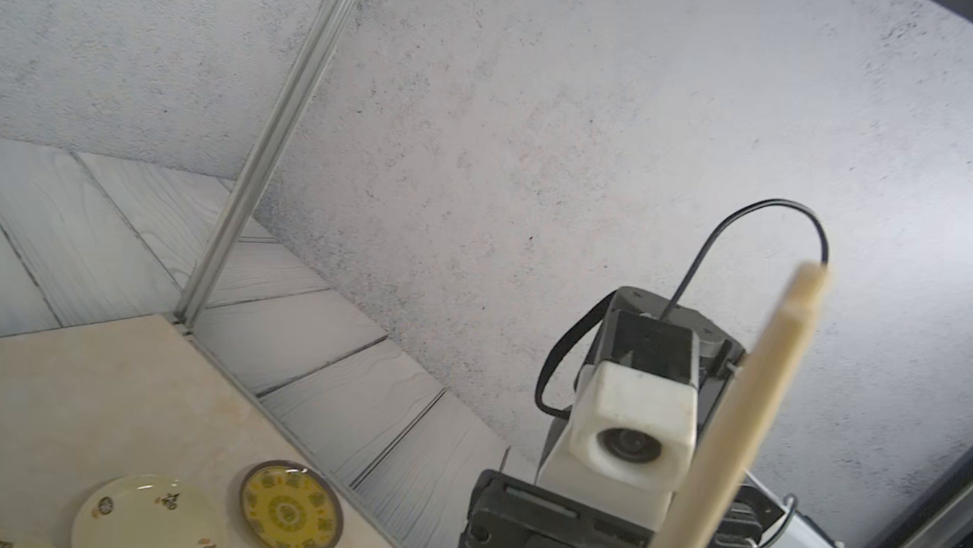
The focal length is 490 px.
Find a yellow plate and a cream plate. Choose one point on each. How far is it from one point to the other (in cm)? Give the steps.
Yellow plate: at (293, 516), depth ≈ 66.1 cm
Cream plate: at (146, 532), depth ≈ 53.6 cm
Offset in the image plane ≈ 12.8 cm
Depth offset = 66.1 - 53.6 = 12.5 cm
Total distance = sqrt(offset in the image plane^2 + depth offset^2) = sqrt(12.8^2 + 12.5^2) = 17.9 cm
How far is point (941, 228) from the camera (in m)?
0.565
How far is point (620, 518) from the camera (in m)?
0.199
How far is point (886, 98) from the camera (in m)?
0.571
